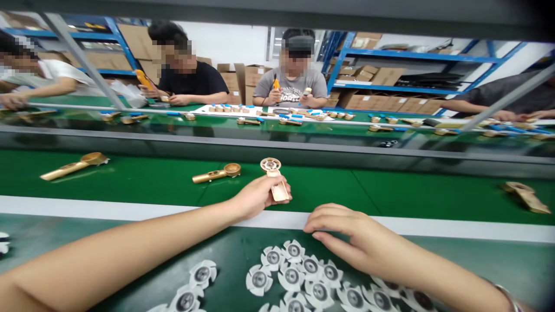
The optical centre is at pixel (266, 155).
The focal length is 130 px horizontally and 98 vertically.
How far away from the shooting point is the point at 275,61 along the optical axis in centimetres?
206.2

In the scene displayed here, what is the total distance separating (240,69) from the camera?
1.786 m

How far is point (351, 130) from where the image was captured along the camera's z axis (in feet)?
2.600

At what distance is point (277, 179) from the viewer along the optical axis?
0.257 m

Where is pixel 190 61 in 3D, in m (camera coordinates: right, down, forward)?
(-0.502, -0.826, 0.892)

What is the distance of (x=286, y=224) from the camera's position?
262 millimetres

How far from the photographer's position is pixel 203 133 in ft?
4.274

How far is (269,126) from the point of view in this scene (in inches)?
44.00

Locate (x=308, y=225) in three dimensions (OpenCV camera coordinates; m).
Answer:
(0.065, 0.142, 0.203)

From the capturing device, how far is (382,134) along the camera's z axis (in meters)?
0.755

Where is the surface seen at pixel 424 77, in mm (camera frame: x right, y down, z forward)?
(2169, -1391, 1823)

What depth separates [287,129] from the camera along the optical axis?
108.1 centimetres

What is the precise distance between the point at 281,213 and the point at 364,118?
958mm
